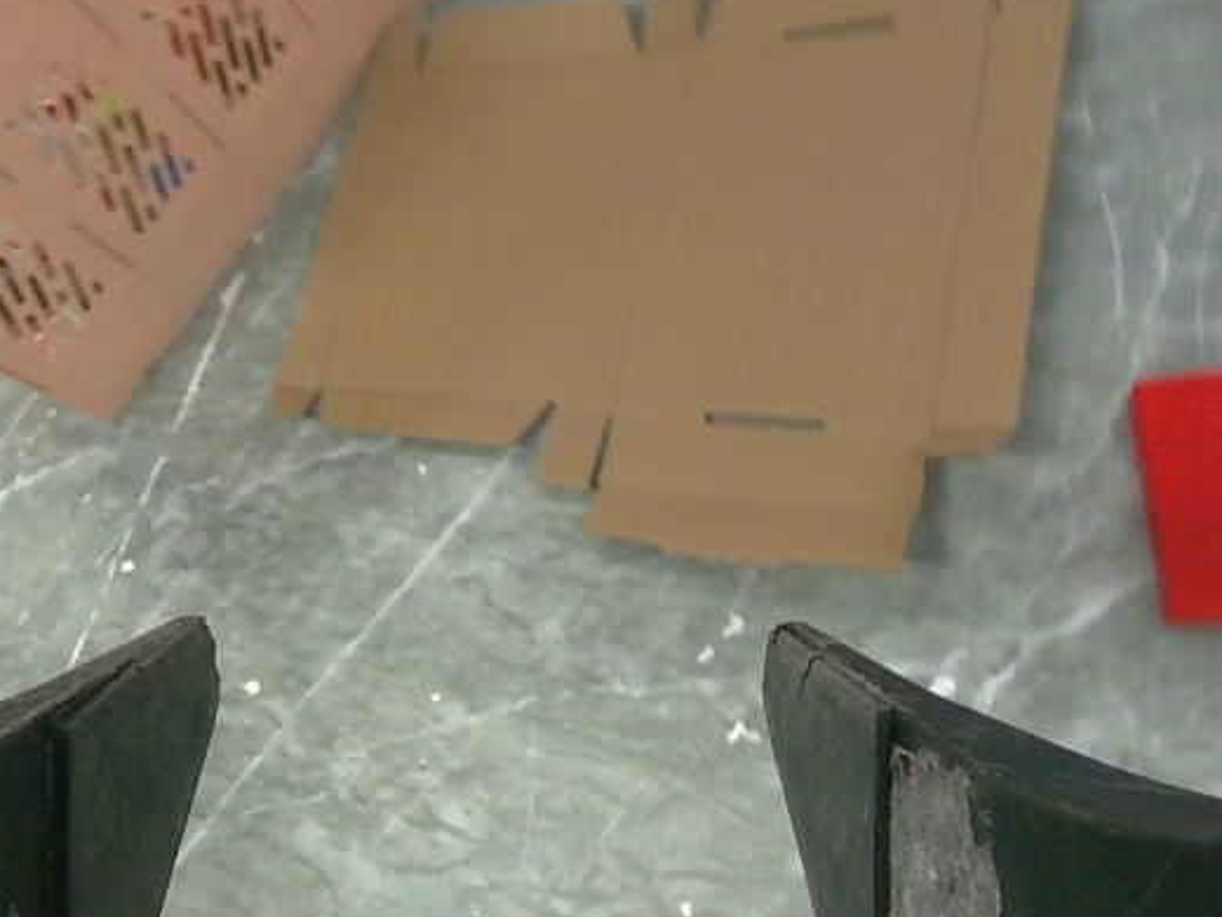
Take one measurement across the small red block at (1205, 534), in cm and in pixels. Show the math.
Actual size ≈ 8.6 cm
Endpoints: (1180, 376), (1220, 622)
Size in pixels = √((1220 − 1180)² + (622 − 376)²) = 249 px
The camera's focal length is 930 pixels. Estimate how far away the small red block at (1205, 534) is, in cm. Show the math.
Distance = focal length × actual size / size in pixels = 930 × 8.6 / 249 = 32.1 cm
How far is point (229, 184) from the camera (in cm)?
50.5
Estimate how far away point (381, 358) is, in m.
0.468
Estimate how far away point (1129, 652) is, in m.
0.312
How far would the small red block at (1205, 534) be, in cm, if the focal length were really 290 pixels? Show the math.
Distance = focal length × actual size / size in pixels = 290 × 8.6 / 249 = 10.0 cm
